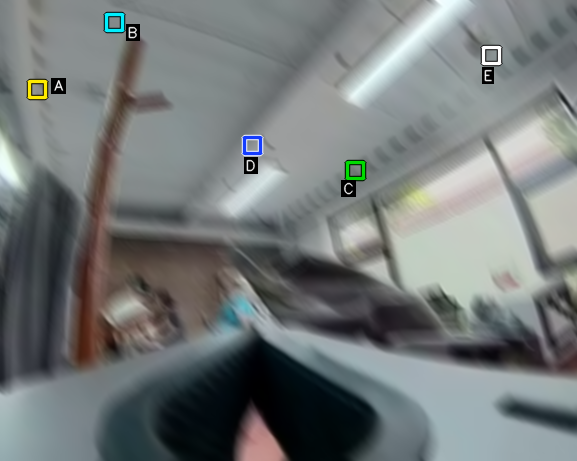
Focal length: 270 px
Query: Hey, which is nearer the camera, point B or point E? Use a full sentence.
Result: Between point B and point E, the one more in the foreground is point B.
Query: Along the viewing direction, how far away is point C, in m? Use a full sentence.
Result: Relative to the camera, point C sits at a depth of 3.60 m.
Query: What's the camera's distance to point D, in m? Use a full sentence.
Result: The estimated depth of point D from the camera is 2.55 m.
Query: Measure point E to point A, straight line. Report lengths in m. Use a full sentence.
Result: Point E and point A are 3.85 m apart.
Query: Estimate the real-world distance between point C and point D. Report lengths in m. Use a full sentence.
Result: The 3D distance between point C and point D comes to 1.64 m.
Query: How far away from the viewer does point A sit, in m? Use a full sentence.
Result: From the lens, point A is about 1.42 m away.
